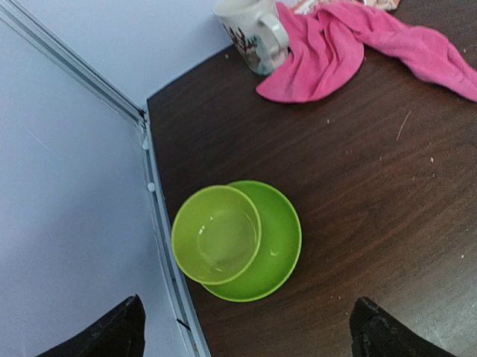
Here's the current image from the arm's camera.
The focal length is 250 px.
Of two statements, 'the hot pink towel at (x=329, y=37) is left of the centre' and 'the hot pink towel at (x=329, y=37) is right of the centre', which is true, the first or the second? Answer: the second
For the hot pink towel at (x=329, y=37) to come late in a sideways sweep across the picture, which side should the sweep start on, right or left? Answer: left
